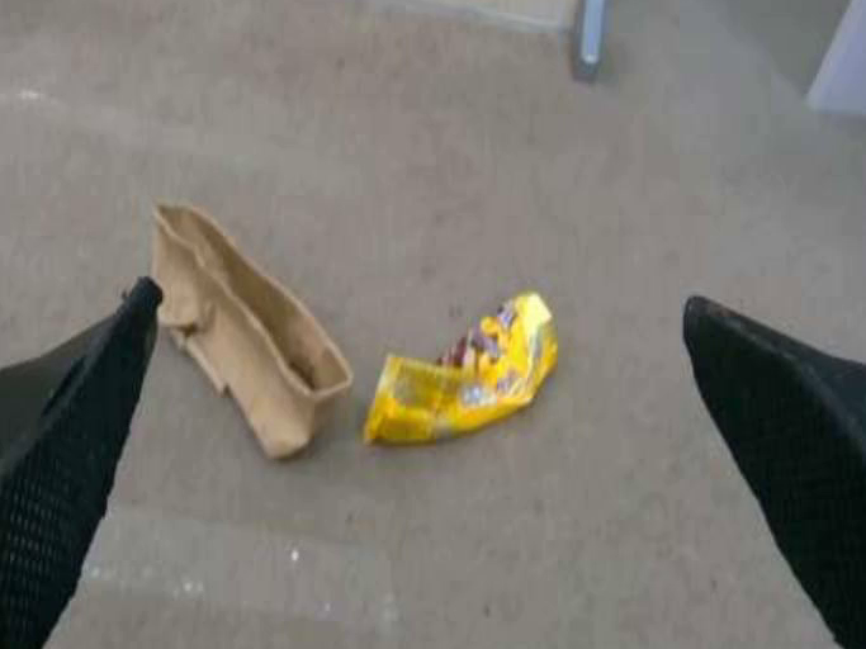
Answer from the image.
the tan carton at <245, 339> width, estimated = 3.7in
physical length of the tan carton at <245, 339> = 8.0in
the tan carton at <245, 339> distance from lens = 19.2in
